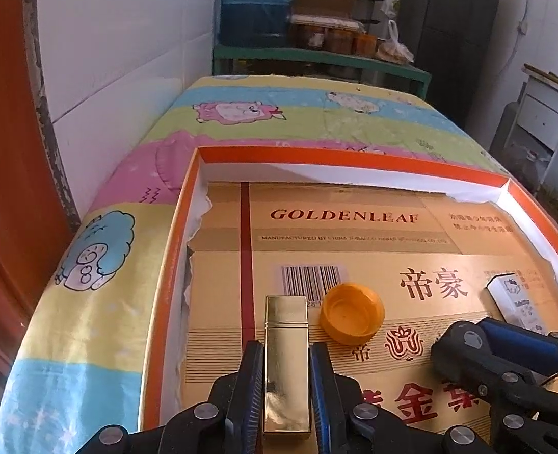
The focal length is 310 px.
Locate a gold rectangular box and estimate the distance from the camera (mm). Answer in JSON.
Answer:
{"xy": [286, 369], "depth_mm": 110}

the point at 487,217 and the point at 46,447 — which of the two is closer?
the point at 46,447

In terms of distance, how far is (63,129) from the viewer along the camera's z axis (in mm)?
185

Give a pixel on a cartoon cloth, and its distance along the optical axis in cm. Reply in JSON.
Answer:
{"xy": [91, 287], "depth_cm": 15.9}

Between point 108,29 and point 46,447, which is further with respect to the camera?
point 108,29

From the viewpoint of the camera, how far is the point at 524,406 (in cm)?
6.6

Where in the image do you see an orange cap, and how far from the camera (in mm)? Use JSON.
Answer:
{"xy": [352, 312], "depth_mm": 144}

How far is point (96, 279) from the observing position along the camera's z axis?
0.165 metres

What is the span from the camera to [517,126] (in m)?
1.215

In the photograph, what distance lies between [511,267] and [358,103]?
389 mm

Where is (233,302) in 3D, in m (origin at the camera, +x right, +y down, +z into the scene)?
(-0.023, 0.037, 0.152)

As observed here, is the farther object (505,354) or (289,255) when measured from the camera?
(289,255)

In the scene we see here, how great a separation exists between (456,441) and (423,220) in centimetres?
19.6

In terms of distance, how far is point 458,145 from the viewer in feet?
1.352

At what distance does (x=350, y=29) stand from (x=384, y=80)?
1329mm

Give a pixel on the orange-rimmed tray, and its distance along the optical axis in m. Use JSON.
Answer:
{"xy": [346, 159], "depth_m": 0.245}

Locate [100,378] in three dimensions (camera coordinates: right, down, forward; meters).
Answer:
(-0.085, 0.067, 0.117)

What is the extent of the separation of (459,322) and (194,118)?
36.5cm

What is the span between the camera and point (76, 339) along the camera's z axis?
0.131 metres

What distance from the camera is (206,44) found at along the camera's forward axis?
803 mm

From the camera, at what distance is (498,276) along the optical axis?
16.9cm
